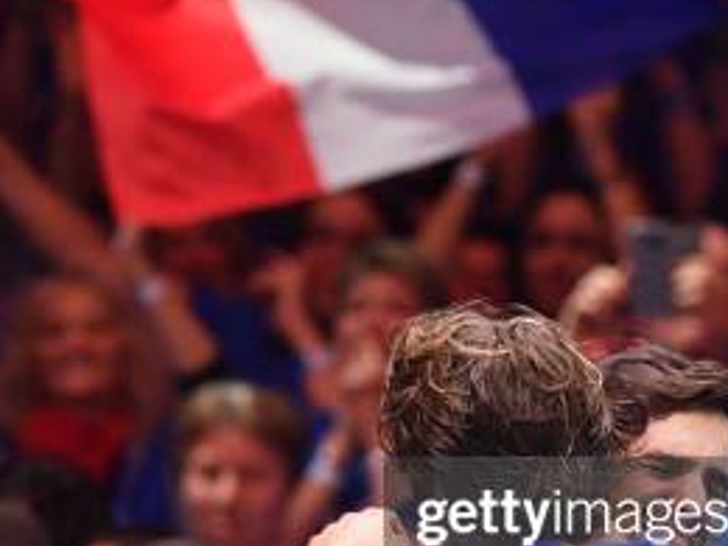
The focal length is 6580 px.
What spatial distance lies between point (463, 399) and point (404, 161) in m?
7.18

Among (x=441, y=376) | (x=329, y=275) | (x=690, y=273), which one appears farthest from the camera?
(x=329, y=275)

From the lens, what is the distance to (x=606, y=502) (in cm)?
893

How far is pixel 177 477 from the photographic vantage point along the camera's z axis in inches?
633

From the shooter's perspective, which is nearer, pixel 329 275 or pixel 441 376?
pixel 441 376

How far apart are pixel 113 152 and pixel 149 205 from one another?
0.24 m

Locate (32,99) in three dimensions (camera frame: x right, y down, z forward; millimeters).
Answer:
(-1041, -545, 20647)

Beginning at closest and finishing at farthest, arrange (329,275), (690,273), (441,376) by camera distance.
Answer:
(441,376) → (690,273) → (329,275)

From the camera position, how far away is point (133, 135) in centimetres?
1601

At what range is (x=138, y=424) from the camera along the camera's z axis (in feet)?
56.9

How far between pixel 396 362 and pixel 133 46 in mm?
7437

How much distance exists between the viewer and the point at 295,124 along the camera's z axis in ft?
52.4

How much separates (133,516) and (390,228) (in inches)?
80.3

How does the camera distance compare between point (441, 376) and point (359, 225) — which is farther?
point (359, 225)

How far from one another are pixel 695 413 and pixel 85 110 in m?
10.4

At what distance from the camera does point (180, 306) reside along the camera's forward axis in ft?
58.1

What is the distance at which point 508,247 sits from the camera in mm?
18295

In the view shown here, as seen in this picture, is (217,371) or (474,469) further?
(217,371)

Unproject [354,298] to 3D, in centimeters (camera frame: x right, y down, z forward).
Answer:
(-2, 6, 1647)

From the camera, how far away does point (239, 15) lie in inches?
644

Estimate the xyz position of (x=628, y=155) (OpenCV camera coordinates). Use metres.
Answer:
(0.79, -0.35, 19.79)

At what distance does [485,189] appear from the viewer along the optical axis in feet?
63.7

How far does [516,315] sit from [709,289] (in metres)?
6.10
